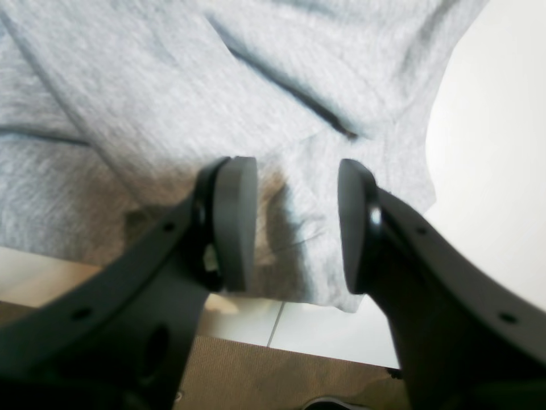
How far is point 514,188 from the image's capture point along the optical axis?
0.619 feet

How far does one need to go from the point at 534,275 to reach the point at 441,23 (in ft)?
0.597

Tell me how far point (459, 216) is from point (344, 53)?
123 mm

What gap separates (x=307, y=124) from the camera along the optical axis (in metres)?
0.154

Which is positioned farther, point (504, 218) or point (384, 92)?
point (504, 218)

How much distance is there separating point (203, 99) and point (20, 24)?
0.077 metres

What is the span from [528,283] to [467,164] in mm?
103

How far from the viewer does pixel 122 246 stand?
0.536ft

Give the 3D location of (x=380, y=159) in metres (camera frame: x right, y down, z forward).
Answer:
(0.058, -0.025, 0.165)

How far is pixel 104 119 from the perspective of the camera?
0.137 m

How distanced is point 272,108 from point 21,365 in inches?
5.14

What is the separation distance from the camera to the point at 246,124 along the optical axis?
151mm

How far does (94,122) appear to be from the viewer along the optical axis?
137mm

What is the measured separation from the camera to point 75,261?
0.162 m

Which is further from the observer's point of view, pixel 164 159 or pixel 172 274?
pixel 164 159

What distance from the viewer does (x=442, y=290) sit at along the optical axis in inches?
2.36

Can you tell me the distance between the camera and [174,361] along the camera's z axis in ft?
0.264

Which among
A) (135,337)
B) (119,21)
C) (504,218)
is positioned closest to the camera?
(135,337)

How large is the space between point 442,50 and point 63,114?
6.86 inches

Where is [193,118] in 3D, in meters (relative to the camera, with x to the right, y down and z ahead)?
(-0.036, -0.040, 0.145)

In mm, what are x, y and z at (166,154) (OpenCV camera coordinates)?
(-48, -23, 145)

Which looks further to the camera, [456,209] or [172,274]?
[456,209]

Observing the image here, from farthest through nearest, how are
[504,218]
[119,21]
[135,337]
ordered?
[504,218]
[119,21]
[135,337]
